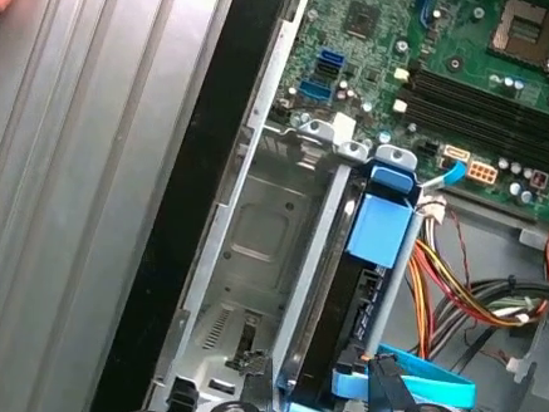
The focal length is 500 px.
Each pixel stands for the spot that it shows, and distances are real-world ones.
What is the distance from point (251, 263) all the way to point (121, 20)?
0.676 ft

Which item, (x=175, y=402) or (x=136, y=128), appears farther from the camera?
(x=136, y=128)

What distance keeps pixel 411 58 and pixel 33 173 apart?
0.287 metres

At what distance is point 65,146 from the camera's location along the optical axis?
1.227ft

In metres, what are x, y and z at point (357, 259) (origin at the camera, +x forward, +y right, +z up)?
(0.214, 0.036, -0.023)

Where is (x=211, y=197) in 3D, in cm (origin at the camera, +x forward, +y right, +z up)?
(19.3, -2.4, 0.3)

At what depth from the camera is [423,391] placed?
6.73 inches

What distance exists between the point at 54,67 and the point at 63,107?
31 mm

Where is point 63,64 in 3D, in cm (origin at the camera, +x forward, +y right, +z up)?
(37.2, -15.9, 10.6)

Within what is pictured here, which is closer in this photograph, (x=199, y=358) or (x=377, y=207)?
(x=377, y=207)

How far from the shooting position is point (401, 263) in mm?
219

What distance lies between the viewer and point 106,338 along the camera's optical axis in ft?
1.240

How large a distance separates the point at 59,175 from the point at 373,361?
305mm

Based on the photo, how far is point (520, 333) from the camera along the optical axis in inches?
14.25

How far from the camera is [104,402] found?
0.197 m

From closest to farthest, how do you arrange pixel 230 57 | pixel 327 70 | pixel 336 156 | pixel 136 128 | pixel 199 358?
pixel 230 57
pixel 336 156
pixel 199 358
pixel 327 70
pixel 136 128

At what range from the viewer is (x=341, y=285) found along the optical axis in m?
0.215

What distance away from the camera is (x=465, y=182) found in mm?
352

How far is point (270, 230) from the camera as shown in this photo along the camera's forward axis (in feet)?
1.210

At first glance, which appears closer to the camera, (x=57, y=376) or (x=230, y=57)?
(x=230, y=57)

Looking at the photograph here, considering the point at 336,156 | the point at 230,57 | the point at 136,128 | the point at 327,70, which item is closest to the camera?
the point at 230,57

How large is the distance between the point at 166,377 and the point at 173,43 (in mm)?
256

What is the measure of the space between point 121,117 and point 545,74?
12.22 inches
